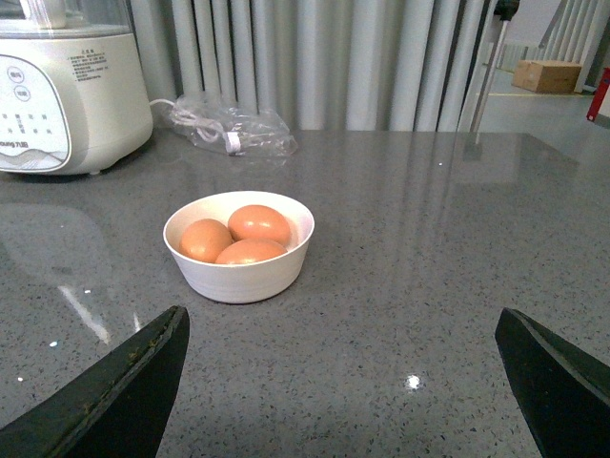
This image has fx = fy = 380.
How far back from the lens is the point at (446, 97)? A rough figure will do. Tell me briefly. The point at (446, 97) lies at roughly 70 cm from the camera.
Compute the depth difference, the point at (204, 96) minus the point at (440, 168). A rough figure will do. Tell me briefly. The extra depth of the point at (204, 96) over the point at (440, 168) is 11 cm.
Find the depth of the point at (42, 175). A rough figure will do. Tell me briefly. Measured from the camera, the point at (42, 175) is 51 cm away.
Looking at this photo, is the point at (486, 228) farther from the camera than the point at (355, 57)? Reply YES or NO. NO
How far back from the lens is the point at (237, 80)? A rough figure will do. Tell me briefly. The point at (237, 80) is at a depth of 68 cm.
